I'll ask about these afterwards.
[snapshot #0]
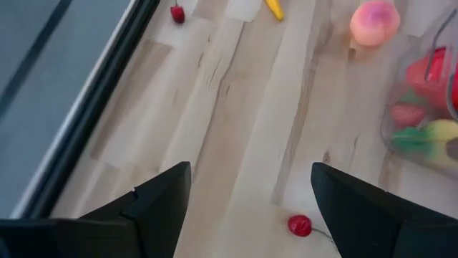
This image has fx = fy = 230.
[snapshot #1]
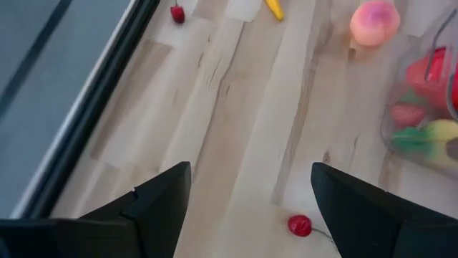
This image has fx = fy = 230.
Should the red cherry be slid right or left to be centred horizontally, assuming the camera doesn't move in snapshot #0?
left
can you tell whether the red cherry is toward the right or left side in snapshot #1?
right
